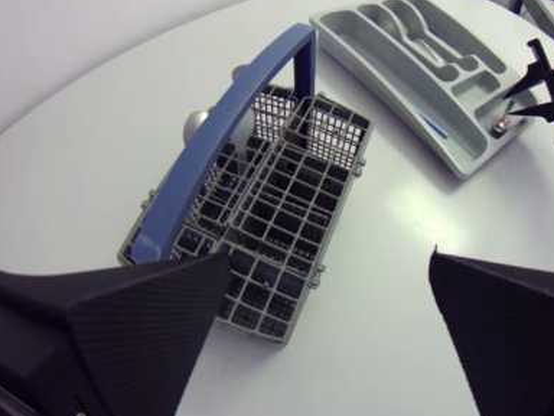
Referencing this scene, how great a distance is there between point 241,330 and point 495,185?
0.391m

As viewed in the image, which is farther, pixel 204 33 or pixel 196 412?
pixel 204 33

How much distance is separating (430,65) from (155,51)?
498 mm

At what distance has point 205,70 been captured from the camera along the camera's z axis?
0.500 metres

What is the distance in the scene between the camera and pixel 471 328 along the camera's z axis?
0.241 ft

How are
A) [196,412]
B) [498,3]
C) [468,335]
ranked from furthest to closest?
[498,3]
[196,412]
[468,335]

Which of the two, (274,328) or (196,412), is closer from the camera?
(274,328)

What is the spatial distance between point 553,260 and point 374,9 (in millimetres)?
526

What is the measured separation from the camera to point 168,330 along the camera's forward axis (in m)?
0.074

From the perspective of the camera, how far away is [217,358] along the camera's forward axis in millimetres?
314

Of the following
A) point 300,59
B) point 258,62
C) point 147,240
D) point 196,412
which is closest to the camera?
point 147,240

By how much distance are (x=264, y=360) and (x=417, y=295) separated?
18.0 centimetres

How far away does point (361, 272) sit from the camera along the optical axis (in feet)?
1.144

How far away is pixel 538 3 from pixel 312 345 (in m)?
1.325

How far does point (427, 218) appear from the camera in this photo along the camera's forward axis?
1.221 ft

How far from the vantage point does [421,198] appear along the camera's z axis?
38.5 cm

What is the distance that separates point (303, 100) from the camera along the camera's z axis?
0.963 feet

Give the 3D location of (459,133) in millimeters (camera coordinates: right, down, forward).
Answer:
(267, -107, 419)

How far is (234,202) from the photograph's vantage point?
10.21 inches

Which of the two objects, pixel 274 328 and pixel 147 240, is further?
pixel 274 328

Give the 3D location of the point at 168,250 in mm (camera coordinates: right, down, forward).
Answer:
(-52, 21, 149)

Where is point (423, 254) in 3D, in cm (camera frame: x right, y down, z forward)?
(16.9, 5.8, 35.2)

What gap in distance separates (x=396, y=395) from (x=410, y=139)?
1.097 ft
